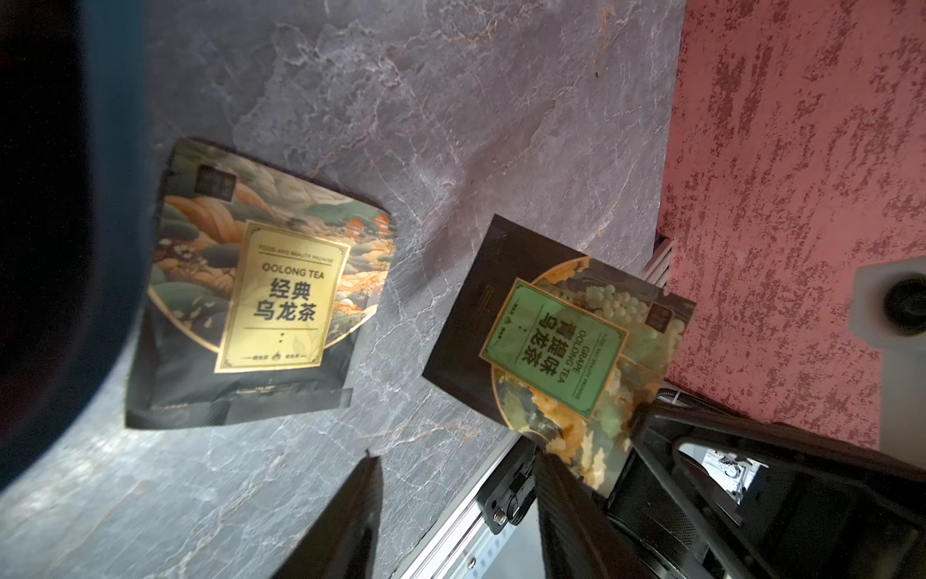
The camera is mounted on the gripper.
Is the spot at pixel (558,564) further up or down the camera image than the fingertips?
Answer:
down
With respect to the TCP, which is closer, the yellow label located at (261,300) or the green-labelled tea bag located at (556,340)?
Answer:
the green-labelled tea bag
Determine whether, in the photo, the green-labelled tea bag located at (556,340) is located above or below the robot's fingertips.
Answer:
above
